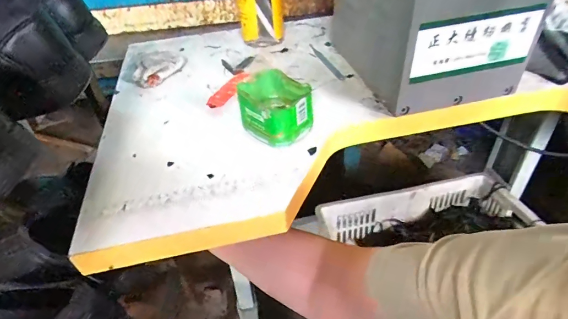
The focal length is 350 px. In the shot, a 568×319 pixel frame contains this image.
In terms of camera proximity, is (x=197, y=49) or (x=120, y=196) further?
(x=197, y=49)

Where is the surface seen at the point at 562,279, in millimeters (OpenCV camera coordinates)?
(165, 71, 210)

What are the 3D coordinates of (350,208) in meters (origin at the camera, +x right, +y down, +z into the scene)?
(0.184, 0.137, 0.978)

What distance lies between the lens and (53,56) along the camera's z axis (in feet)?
1.133

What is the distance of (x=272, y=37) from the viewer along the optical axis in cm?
69.3

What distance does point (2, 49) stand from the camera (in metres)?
0.309

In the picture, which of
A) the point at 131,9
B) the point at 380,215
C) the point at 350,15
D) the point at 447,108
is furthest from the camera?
the point at 380,215

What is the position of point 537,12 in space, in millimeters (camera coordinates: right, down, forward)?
(307, -179, 428)

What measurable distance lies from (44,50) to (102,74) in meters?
0.535

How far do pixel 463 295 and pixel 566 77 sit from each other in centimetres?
45.2

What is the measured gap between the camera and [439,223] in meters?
1.049

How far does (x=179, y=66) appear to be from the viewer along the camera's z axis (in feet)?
2.086

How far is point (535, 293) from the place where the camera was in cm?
21.4

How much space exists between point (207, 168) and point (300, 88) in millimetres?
159

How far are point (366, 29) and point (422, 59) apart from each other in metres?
0.226

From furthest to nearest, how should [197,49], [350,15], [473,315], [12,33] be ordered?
[197,49] → [350,15] → [12,33] → [473,315]

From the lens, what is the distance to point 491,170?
38.32 inches

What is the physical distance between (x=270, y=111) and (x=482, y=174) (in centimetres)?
81.3

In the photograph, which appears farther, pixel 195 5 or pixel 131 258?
pixel 195 5

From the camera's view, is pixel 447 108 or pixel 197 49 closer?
pixel 447 108

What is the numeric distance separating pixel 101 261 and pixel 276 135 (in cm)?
23.5

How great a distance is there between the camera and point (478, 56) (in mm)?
453

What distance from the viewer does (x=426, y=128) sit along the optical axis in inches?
20.40
